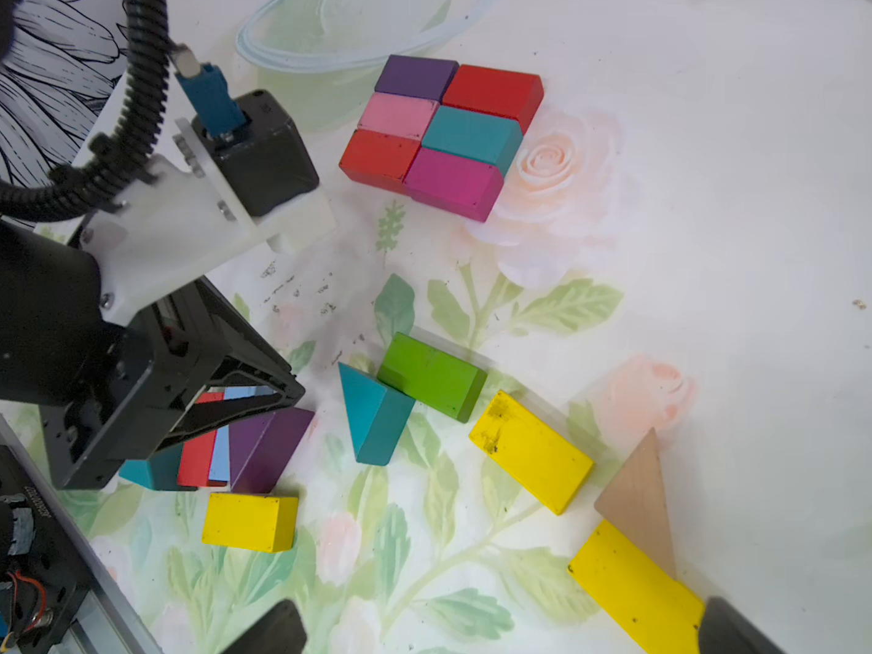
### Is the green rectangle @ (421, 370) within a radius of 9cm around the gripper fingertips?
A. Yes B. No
B

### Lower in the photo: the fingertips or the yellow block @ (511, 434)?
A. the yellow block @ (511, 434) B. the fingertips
B

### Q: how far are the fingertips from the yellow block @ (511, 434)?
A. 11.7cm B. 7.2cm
A

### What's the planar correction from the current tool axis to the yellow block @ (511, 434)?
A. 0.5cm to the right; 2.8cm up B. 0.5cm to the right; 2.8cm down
B

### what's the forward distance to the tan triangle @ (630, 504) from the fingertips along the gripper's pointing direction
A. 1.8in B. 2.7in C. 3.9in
B

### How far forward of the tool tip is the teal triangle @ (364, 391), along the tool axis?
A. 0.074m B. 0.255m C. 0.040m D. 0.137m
D

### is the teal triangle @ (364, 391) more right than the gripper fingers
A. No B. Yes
A

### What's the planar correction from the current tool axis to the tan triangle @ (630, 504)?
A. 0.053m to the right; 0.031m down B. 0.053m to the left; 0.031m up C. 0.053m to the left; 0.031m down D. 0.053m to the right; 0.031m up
A

